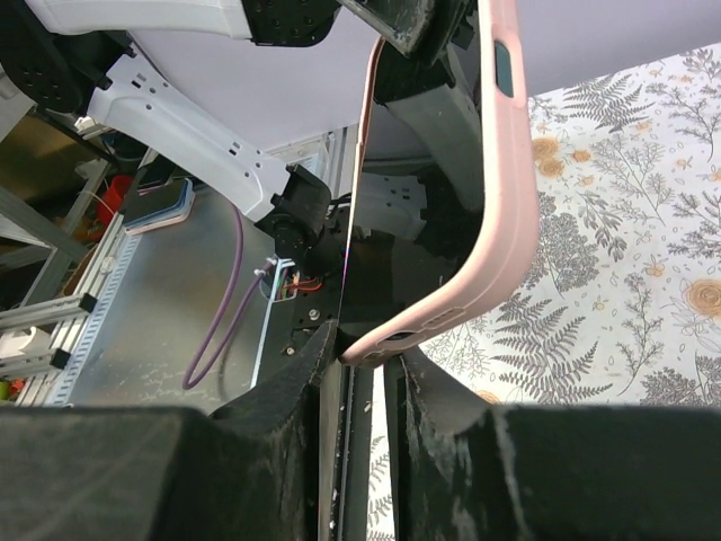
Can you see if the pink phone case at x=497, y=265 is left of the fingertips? Nope
